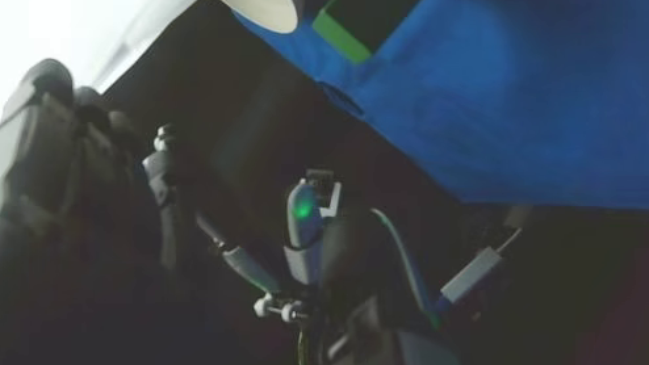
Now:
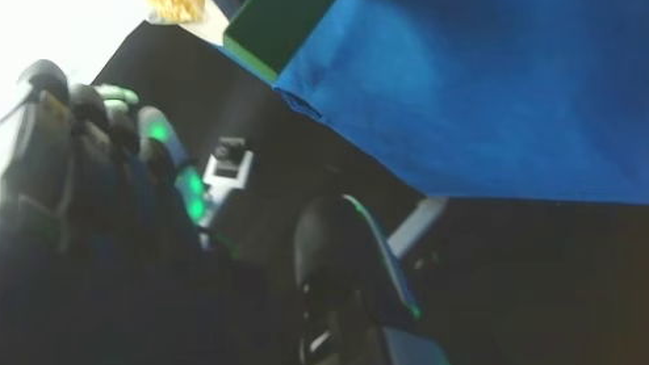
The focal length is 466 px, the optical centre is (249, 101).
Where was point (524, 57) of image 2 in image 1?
[609, 56]
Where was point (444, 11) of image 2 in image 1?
[533, 8]
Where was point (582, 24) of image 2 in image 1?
out of view
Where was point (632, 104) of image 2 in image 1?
out of view
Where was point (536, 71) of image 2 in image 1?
[619, 71]
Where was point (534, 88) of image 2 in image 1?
[612, 88]
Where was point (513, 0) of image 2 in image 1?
out of view
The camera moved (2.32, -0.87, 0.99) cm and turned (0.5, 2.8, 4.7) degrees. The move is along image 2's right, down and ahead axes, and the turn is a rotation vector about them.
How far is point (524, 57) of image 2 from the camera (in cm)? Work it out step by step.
In image 1: (609, 56)
Lens distortion: too large to triangulate
Depth by eye ≈ 13.9 cm
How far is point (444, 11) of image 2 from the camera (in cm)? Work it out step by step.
In image 1: (533, 8)
Lens distortion: too large to triangulate
Depth by eye ≈ 14.7 cm
